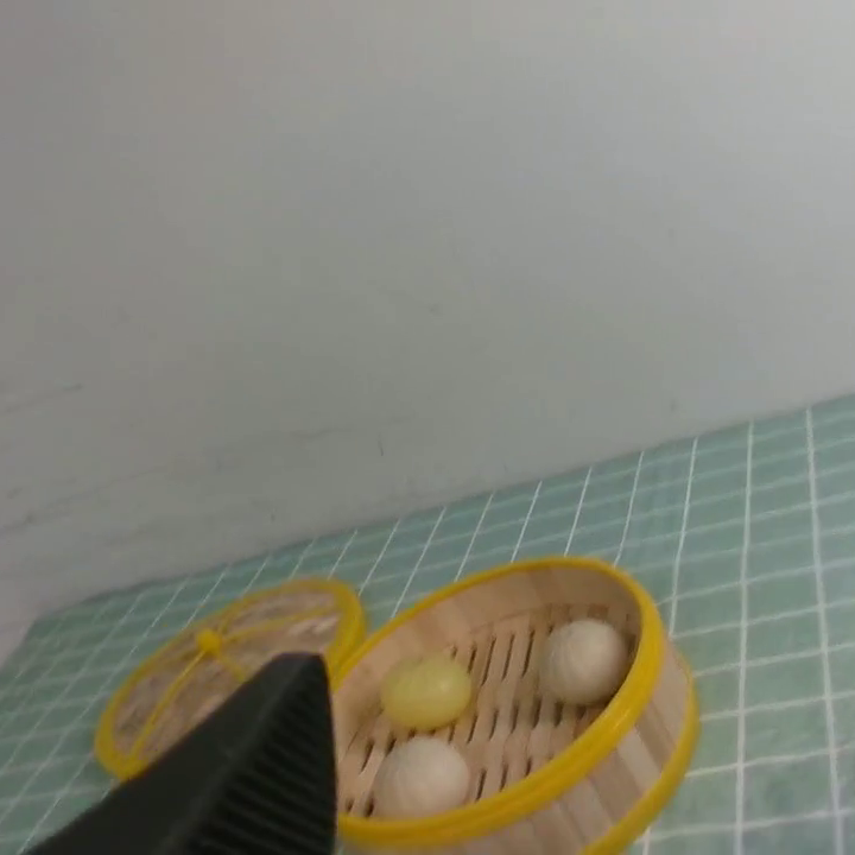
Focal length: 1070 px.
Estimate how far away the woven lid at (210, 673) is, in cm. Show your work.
Physical span ≈ 22.2 cm
Edge pixels: (96, 734), (355, 597)
Apparent span = √((355 − 96)² + (734 − 597)²) = 293 px
Distance = focal length × physical span / apparent span = 1070 × 22.2 / 293 = 81.1 cm
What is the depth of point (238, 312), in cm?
94.4
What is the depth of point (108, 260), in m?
0.941
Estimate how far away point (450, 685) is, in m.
0.644
